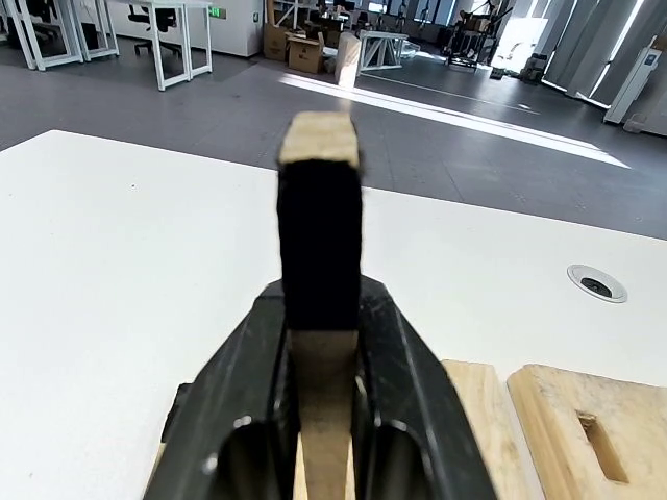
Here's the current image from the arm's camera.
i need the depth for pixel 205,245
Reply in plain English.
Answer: Along the camera's viewing axis, pixel 205,245 is 29.8 centimetres out.
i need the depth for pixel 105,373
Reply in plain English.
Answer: Along the camera's viewing axis, pixel 105,373 is 19.5 centimetres out.
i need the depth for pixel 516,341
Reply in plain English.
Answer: Along the camera's viewing axis, pixel 516,341 is 26.0 centimetres out.
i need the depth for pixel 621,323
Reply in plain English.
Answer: Along the camera's viewing axis, pixel 621,323 is 29.6 centimetres out.
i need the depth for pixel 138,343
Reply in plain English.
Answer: Along the camera's viewing axis, pixel 138,343 is 21.3 centimetres out.
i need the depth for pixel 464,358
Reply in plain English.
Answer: Along the camera's viewing axis, pixel 464,358 is 23.6 centimetres out.
